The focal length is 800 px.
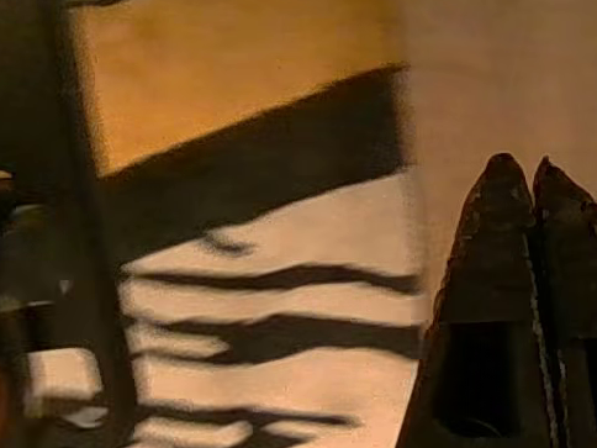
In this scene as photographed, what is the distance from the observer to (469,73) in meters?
0.582

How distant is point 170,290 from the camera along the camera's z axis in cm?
77.5

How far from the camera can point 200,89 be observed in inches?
26.31

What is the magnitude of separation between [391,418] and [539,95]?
347mm

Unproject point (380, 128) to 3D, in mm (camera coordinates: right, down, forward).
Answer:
(66, -75, 628)

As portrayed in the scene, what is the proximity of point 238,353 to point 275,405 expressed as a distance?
65 mm

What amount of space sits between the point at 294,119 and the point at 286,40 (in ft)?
0.208

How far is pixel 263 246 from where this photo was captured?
716 millimetres

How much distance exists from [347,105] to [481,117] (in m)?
0.106

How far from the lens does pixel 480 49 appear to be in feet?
1.875

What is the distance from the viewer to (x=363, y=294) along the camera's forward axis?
0.701 meters

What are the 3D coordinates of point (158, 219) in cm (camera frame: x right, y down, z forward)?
(-11.9, -0.4, 74.2)

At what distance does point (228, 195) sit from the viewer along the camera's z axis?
0.705 metres

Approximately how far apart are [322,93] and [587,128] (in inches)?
8.15

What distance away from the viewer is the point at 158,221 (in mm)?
744

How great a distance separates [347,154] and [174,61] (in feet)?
0.511

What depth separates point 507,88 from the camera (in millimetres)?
577

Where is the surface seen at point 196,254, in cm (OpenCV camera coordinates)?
(-8.7, 2.8, 74.6)
